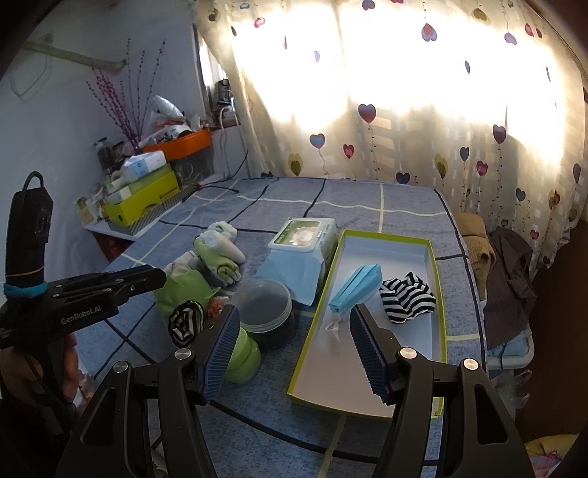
From the camera's viewpoint, the farther of the point at (x=156, y=369) and the point at (x=474, y=261) is the point at (x=474, y=261).
From the viewpoint of this photo, the point at (x=340, y=354) is 23.7 cm away.
The distance between the lens and the point at (x=382, y=104) is 53.3 cm.
The camera sees the point at (x=268, y=378) at a depth of 22.4 cm.
In this image, the depth of the point at (x=110, y=326) is roughly 29.3 cm.
Measured in 3D, the distance from the point at (x=156, y=369) to the point at (x=474, y=261) is 60.0 cm.
